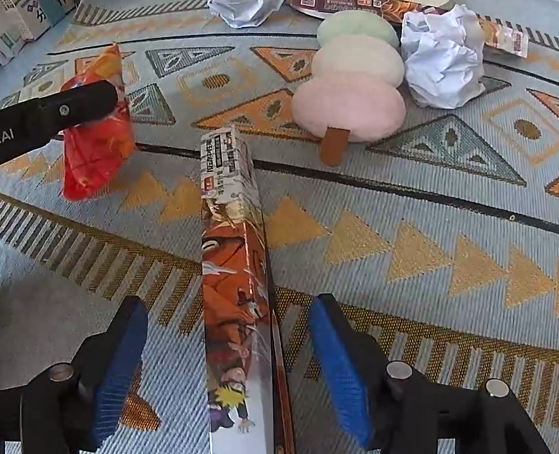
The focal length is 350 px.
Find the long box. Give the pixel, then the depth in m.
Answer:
[242,322], 0.113 m

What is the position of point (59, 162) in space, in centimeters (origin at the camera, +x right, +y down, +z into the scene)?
(-14.8, -4.4, 20.1)

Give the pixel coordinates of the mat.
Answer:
[478,254]

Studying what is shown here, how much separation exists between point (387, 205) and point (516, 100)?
12.8 cm

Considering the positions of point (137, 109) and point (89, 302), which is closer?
point (89, 302)

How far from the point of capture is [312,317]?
11.5cm

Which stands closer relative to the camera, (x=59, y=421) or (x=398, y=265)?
(x=59, y=421)

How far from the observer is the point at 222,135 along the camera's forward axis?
15.9 cm

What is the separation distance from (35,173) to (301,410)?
223 mm

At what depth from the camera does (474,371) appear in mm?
108

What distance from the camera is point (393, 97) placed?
15.0 cm

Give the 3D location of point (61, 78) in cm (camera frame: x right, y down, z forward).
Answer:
(-20.9, -14.7, 27.2)

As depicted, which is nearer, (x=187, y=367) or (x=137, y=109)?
(x=187, y=367)

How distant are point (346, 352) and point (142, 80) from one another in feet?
0.788

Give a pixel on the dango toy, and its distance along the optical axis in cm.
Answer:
(353, 78), 15.8 cm

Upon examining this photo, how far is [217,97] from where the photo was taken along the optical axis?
0.680 ft

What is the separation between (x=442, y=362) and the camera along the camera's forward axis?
0.370 ft

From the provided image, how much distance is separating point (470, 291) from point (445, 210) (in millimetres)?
39

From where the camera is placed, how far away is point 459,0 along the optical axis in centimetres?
24.9

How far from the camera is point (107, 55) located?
16.2cm
